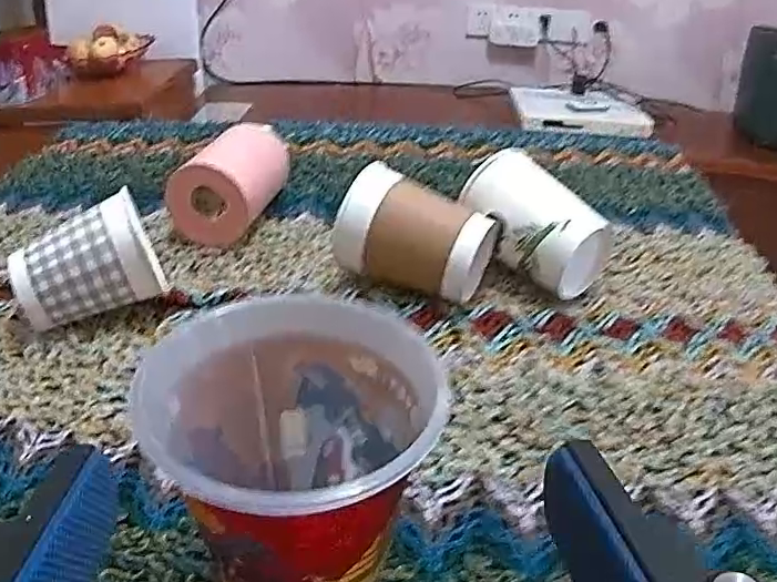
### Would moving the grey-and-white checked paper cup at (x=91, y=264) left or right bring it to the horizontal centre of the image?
right

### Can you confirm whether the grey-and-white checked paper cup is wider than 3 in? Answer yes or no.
no

